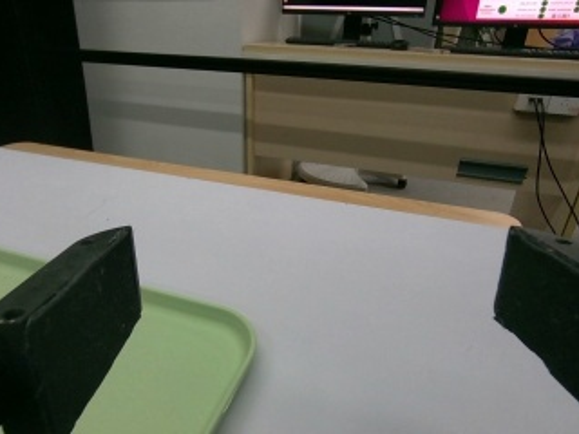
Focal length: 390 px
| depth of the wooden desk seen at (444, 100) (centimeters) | 118 |
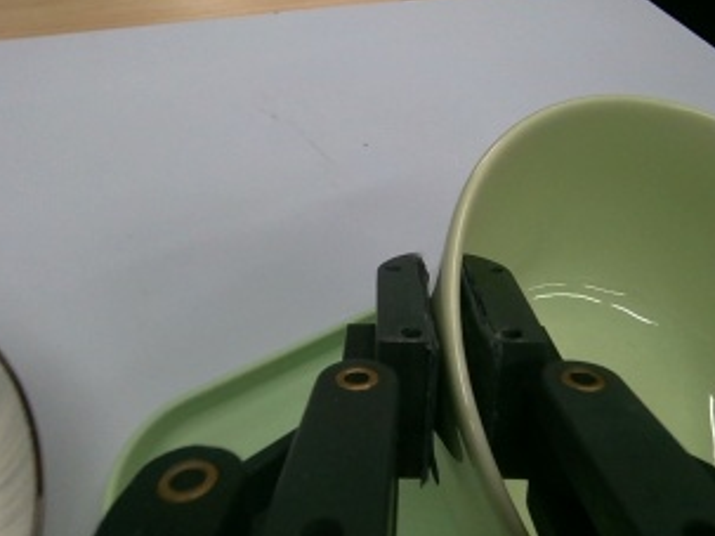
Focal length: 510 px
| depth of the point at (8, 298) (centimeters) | 19 |
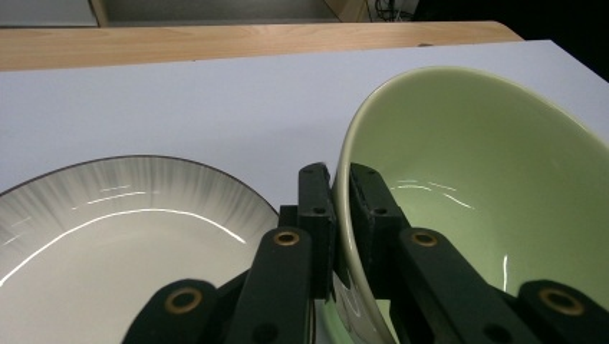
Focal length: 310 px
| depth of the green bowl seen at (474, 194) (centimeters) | 17 |
